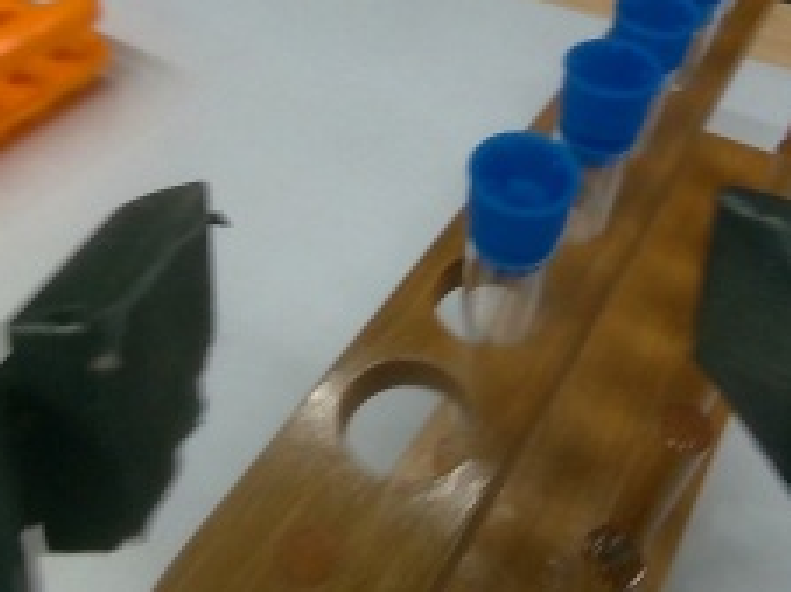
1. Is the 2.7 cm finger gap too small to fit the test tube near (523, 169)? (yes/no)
no
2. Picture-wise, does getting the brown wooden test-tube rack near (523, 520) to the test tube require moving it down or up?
up
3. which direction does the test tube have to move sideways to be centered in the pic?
left
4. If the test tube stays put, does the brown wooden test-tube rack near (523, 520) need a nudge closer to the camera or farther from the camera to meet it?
closer
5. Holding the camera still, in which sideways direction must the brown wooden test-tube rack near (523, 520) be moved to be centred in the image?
left
